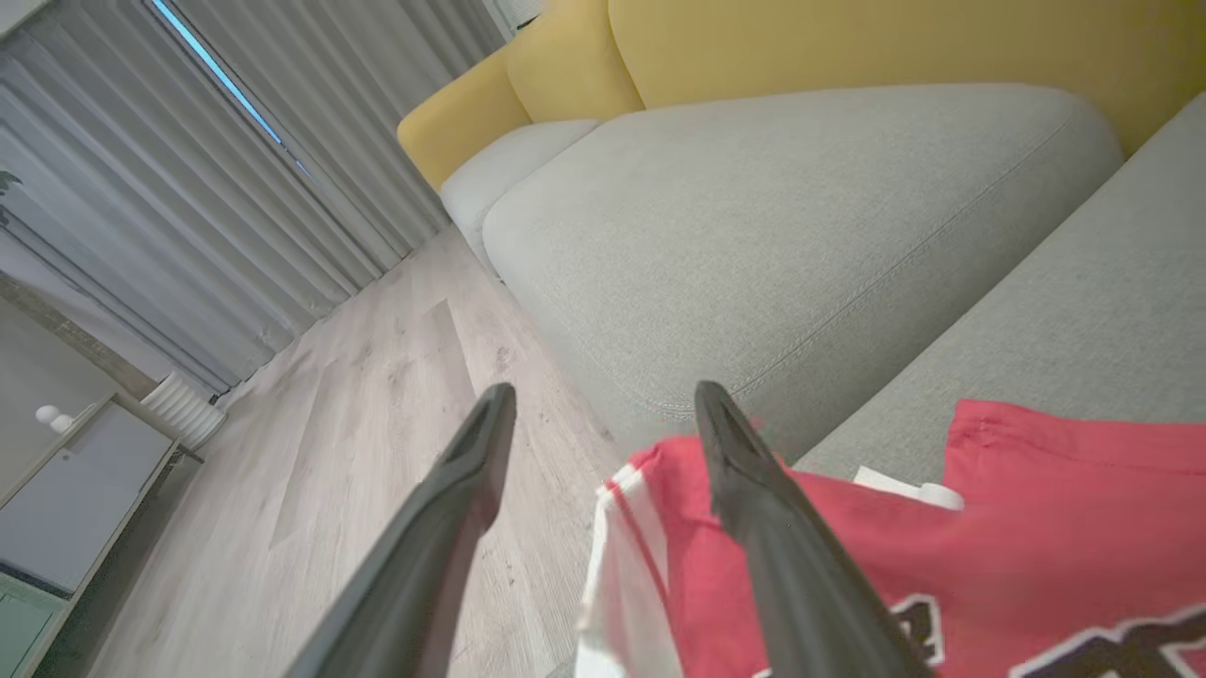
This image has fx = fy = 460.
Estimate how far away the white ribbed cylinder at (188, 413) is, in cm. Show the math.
True size: about 35.0 cm
Endpoints: (159, 384), (210, 435)
Apparent size = sqrt((210 - 159)^2 + (435 - 384)^2) = 72 px
Depth = focal length * true size / apparent size = 460 * 35.0 / 72 = 223.6 cm
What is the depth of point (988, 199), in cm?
39.5
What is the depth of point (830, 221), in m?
0.43
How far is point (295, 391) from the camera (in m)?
2.21
